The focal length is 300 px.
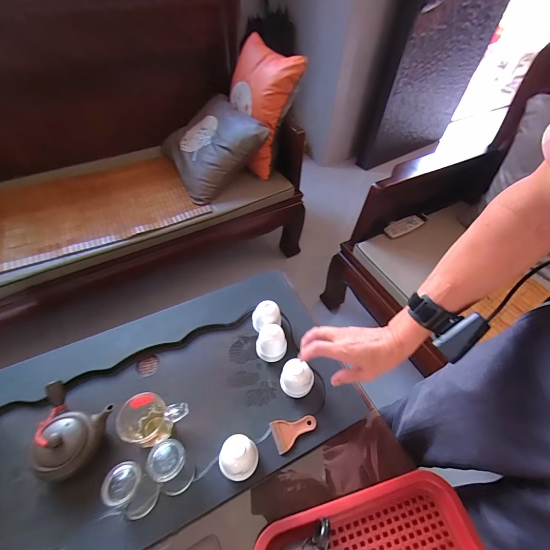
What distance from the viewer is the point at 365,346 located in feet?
1.403

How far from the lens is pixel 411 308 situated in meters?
0.414

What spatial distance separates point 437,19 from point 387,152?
637 mm

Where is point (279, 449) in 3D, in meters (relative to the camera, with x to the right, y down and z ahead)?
(0.008, 0.285, 0.484)

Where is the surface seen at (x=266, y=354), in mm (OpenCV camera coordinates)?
(-17, 151, 565)

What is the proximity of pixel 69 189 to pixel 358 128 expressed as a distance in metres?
2.093

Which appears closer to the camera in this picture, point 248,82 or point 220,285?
point 248,82

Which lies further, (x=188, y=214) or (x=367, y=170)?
(x=367, y=170)

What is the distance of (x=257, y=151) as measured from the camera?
1.061m

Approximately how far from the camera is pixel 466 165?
1.002 meters

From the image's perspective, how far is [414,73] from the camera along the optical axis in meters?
1.562

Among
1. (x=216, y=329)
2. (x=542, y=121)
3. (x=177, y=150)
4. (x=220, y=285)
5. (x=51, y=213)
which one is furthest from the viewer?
(x=220, y=285)

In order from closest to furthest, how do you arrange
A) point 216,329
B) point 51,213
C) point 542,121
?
point 216,329, point 542,121, point 51,213

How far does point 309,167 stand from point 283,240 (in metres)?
0.746

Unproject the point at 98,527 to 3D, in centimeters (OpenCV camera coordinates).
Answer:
(-25.0, 35.8, 42.0)

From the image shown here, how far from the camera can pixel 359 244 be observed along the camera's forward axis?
96.3 cm

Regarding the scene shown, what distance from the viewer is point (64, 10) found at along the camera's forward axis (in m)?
0.817

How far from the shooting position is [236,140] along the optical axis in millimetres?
1015

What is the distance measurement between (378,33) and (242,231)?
1636 mm

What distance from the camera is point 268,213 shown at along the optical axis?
1162 mm

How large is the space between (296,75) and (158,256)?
2.524 ft

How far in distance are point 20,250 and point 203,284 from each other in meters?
0.661

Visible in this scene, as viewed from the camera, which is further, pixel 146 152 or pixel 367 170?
pixel 367 170
